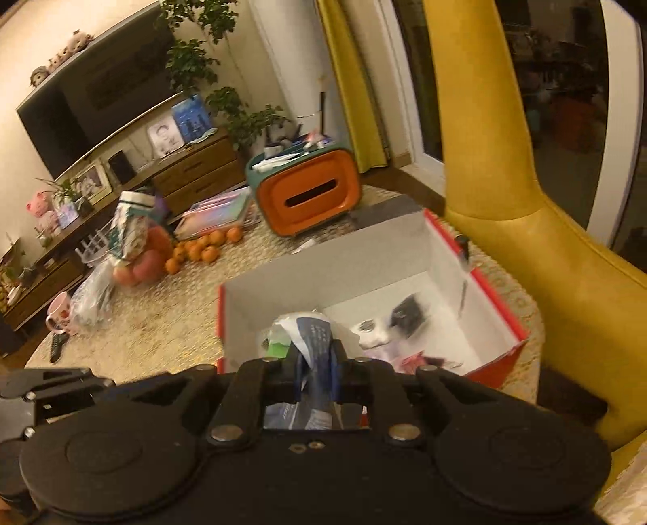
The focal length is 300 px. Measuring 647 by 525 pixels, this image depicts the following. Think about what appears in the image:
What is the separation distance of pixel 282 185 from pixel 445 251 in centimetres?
29.7

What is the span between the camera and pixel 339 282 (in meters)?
0.407

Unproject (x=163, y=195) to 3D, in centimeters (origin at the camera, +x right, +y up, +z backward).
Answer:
(-92.2, 48.0, -159.5)

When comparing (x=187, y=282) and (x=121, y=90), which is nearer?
(x=187, y=282)

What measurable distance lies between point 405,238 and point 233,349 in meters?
0.254

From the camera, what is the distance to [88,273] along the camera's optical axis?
5.500 ft

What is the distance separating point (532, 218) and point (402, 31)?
48.93 inches

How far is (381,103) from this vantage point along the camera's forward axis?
56.11 inches

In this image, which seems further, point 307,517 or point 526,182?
point 526,182

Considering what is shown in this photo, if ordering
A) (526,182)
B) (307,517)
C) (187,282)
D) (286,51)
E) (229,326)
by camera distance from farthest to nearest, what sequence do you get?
1. (286,51)
2. (187,282)
3. (526,182)
4. (229,326)
5. (307,517)

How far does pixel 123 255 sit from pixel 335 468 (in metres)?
0.689

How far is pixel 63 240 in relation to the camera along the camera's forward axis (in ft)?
4.881

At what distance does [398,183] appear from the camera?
1.542 m

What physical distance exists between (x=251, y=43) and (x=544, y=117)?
6.858 feet

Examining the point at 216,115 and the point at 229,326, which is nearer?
the point at 229,326

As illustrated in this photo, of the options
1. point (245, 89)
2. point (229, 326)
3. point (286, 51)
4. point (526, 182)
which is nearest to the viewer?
point (229, 326)

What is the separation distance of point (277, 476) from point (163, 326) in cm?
56.4

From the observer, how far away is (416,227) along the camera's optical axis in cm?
36.8

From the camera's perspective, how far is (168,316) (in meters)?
0.541

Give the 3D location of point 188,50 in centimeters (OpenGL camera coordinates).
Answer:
(-71.1, 124.9, -120.5)

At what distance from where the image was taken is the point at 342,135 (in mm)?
1571

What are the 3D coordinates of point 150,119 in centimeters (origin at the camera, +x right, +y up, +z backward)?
(-110.0, 103.2, -157.5)

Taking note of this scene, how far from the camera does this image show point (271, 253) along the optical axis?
1.885 ft
